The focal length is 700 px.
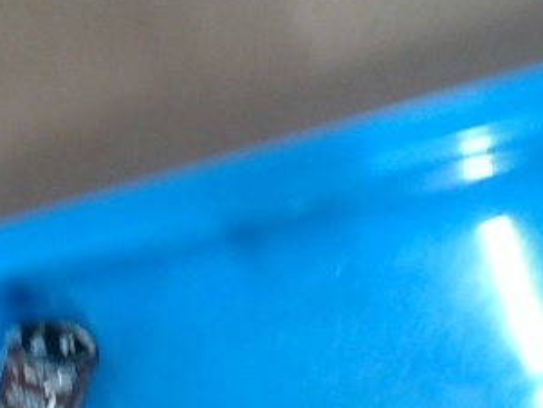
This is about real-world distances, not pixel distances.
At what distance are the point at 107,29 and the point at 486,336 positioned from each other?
14.5 cm

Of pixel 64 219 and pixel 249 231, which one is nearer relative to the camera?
pixel 64 219

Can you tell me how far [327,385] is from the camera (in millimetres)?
226

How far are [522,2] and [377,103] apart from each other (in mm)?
45

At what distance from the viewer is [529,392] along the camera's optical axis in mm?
223

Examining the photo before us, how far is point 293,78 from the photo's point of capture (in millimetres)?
206

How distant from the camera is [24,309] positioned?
22.6 cm

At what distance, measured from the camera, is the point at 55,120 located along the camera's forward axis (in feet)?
0.698

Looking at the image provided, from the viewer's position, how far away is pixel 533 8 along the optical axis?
0.198m

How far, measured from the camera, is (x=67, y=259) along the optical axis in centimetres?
19.0

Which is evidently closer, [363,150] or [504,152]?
[363,150]

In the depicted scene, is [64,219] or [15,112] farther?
[15,112]

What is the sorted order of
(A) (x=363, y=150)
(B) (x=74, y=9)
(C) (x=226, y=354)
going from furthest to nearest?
1. (C) (x=226, y=354)
2. (B) (x=74, y=9)
3. (A) (x=363, y=150)

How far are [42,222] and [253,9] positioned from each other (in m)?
0.085

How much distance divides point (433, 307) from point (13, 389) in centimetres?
13.0

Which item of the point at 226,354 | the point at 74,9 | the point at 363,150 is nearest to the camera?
the point at 363,150

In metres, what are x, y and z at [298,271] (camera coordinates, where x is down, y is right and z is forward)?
(0.021, 0.008, 0.218)

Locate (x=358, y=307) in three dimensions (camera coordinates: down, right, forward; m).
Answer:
(0.031, 0.025, 0.219)

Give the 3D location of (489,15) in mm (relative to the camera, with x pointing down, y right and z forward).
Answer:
(-51, 58, 199)

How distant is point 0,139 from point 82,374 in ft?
0.260

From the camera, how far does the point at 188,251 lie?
21.8 cm

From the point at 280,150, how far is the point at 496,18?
2.85 inches

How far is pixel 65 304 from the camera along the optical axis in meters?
0.225
